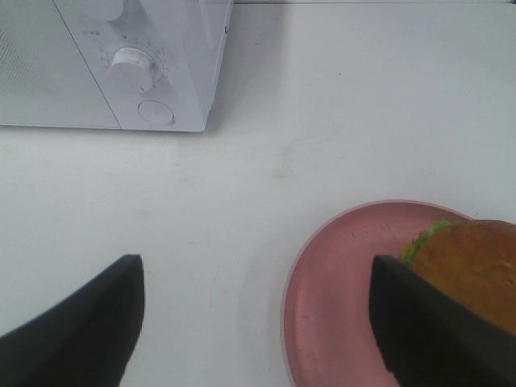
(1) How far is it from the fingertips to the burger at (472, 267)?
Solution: 18.9 cm
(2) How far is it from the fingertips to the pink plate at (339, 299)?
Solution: 24.0 cm
